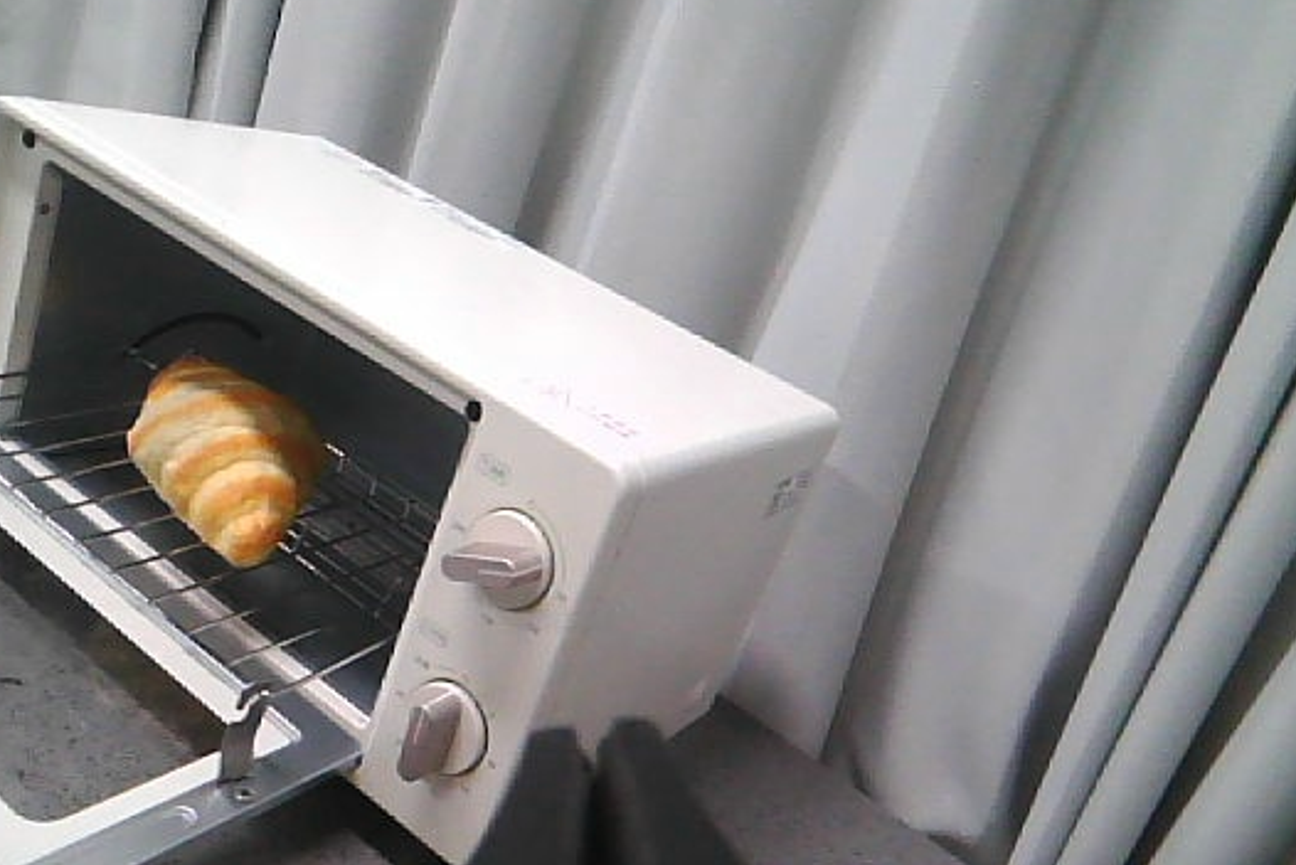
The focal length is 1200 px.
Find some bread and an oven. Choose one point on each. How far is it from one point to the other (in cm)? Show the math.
Bread: at (220, 444), depth ~ 51.5 cm
Oven: at (538, 536), depth ~ 42.2 cm
Gap in the image plane ~ 14.5 cm
Depth gap = 51.5 - 42.2 = 9.3 cm
Distance = sqrt(gap in the image plane**2 + depth gap**2) = sqrt(14.5**2 + 9.3**2) = 17.2 cm
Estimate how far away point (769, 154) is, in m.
0.690
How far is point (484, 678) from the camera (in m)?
0.447
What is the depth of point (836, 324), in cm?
65.7
